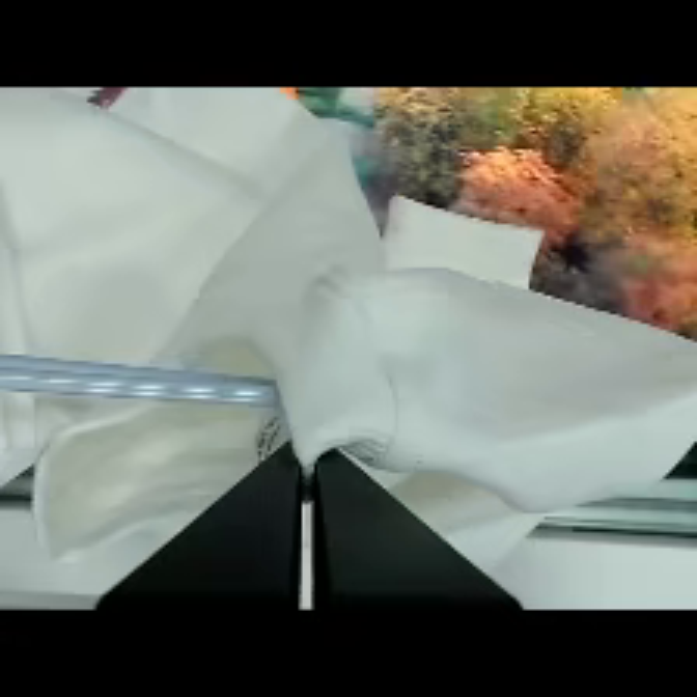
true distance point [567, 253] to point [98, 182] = 11.4 inches.
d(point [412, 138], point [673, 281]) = 7.3 inches.
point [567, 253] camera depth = 17.6 inches.
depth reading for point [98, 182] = 16.4 inches.
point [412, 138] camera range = 17.3 inches.
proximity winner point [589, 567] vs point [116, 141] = Point [116, 141].
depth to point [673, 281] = 17.5 inches.
